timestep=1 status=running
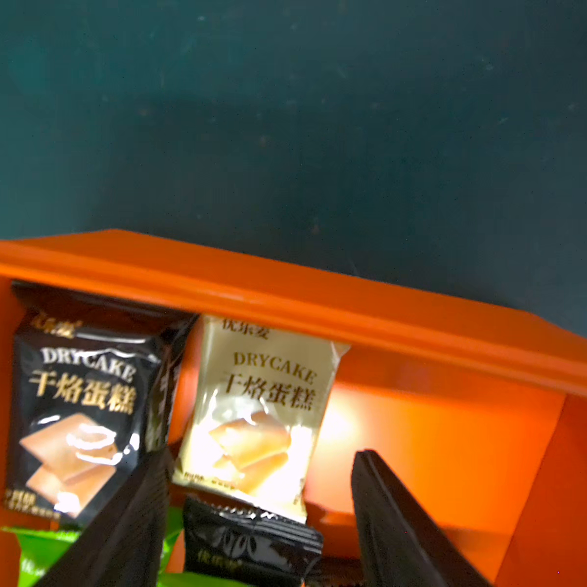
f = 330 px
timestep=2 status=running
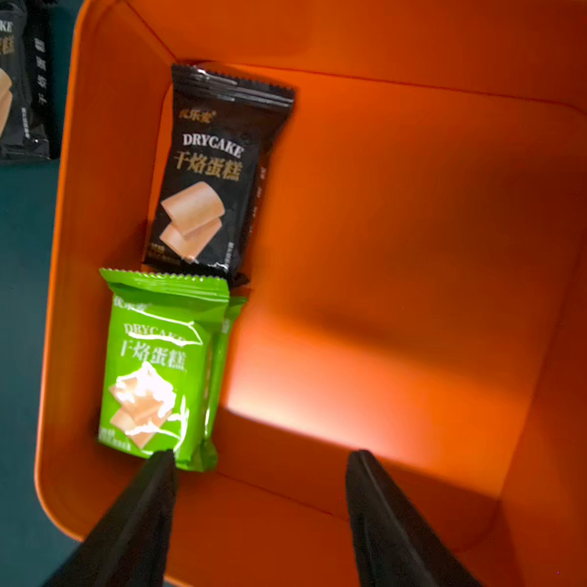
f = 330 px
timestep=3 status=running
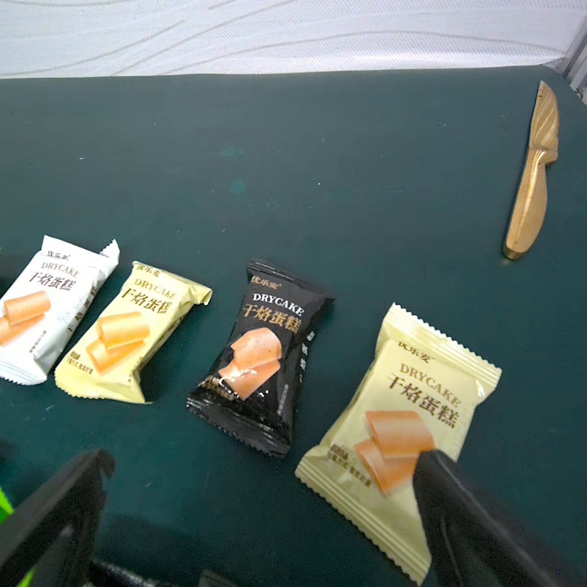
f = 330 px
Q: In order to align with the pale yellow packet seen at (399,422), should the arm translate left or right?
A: Right, judging by the image.
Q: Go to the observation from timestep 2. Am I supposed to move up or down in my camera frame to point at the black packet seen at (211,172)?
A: Up, as the camera sees it.
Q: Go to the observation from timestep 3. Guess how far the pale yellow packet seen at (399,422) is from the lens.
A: The pale yellow packet seen at (399,422) sits about 155 mm away.
